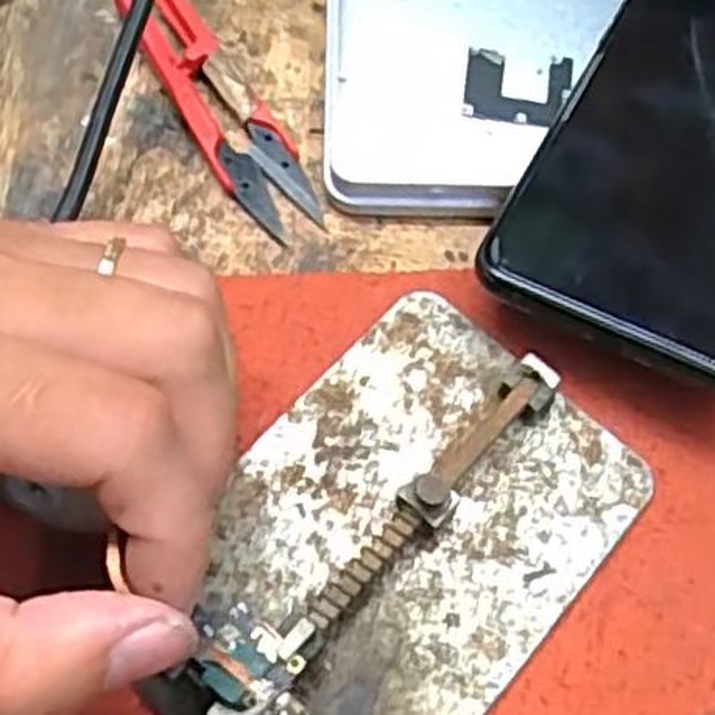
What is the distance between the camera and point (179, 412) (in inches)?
7.62

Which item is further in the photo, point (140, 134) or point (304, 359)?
point (140, 134)

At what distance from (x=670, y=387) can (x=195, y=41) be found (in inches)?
6.68

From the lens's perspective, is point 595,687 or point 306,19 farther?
point 306,19

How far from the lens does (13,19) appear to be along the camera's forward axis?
305 mm

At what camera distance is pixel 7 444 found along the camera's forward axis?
0.584 ft

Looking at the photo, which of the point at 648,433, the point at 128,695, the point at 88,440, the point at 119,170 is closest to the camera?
the point at 88,440

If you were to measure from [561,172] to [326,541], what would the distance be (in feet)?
0.375

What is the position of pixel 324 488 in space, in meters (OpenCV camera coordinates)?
(-0.008, 0.031, 0.242)

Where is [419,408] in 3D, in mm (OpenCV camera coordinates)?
(16, 13, 250)

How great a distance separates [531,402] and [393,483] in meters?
0.039

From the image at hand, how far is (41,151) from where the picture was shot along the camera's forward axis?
286mm

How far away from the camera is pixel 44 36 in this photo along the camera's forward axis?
0.300 metres

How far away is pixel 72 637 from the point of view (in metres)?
0.187

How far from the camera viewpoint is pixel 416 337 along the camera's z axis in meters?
0.258

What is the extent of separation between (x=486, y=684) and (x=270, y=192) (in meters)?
0.144

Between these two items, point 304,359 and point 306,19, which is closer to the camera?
point 304,359

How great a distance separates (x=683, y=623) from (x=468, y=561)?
5.2 centimetres

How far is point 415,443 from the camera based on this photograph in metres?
0.248

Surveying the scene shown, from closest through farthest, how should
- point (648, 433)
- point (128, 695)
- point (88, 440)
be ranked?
1. point (88, 440)
2. point (128, 695)
3. point (648, 433)

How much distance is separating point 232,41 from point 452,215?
0.303 feet

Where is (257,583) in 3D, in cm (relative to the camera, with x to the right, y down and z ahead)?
(-2.3, 5.2, 23.3)

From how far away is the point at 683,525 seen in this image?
24.4 centimetres
